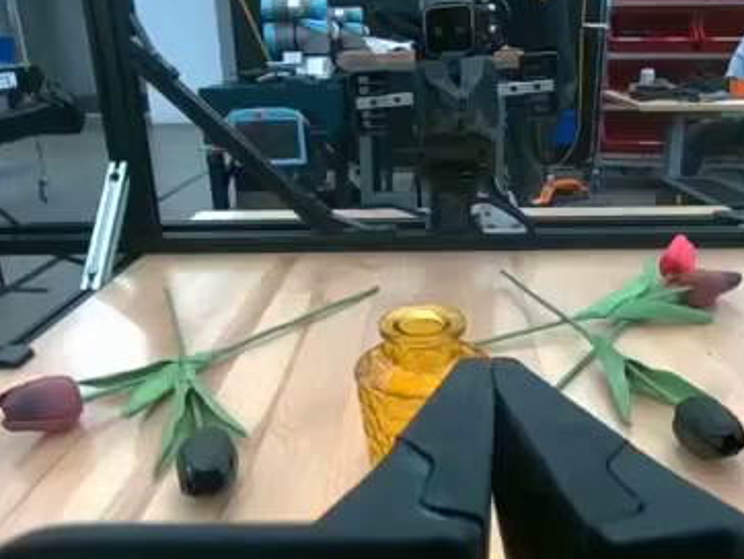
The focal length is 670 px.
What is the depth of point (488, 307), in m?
0.60
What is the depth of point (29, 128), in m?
0.80
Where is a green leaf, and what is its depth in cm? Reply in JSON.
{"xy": [159, 385], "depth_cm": 46.0}
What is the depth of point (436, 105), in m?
0.56
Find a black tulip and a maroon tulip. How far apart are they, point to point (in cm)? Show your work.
Black tulip: at (705, 428), depth ~ 37.5 cm
Maroon tulip: at (40, 405), depth ~ 41.1 cm
Offset across the image ~ 39.8 cm
Depth offset = 41.1 - 37.5 = 3.6 cm
Straight-line distance = sqrt(offset across the image**2 + depth offset**2) = sqrt(39.8**2 + 3.6**2) = 40.0 cm
